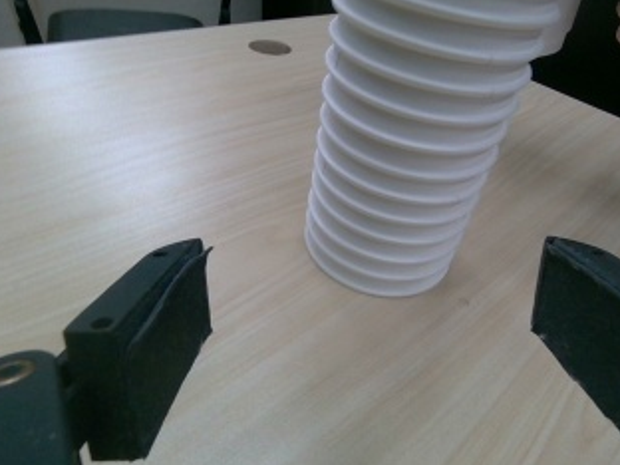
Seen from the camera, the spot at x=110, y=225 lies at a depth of 250 mm.
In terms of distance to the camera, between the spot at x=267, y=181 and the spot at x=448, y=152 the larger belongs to the spot at x=267, y=181.
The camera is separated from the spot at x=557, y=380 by 202 mm.
